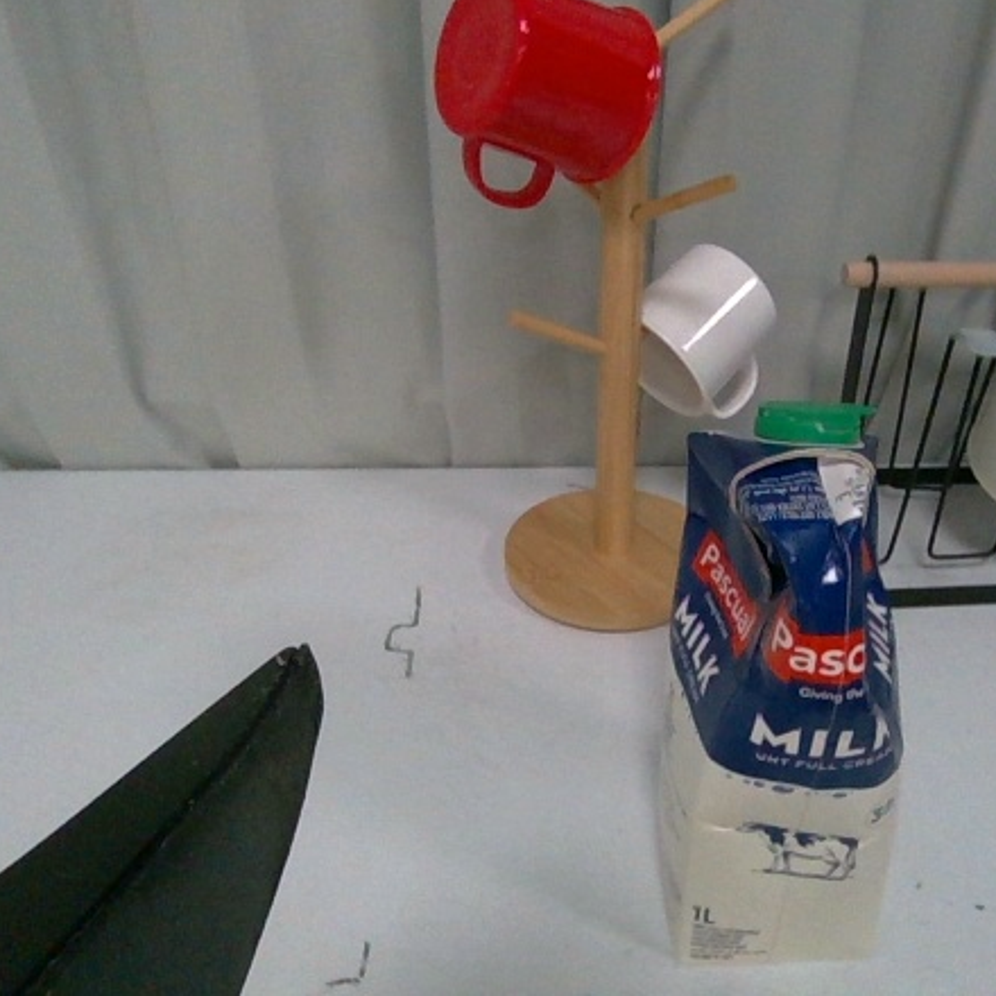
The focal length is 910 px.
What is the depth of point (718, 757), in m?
0.267
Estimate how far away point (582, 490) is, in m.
0.601
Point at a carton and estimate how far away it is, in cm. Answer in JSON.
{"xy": [784, 734], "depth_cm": 24.7}
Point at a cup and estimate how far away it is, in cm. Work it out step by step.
Position in the image: (548, 73)
Endpoints: (435, 61), (643, 133)
Size in the image = √((643 - 435)² + (133 - 61)²) = 220 px
Physical size ≈ 8.9 cm
Distance = focal length × physical size / size in the image = 910 × 8.9 / 220 = 36.8 cm
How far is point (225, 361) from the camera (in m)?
0.543
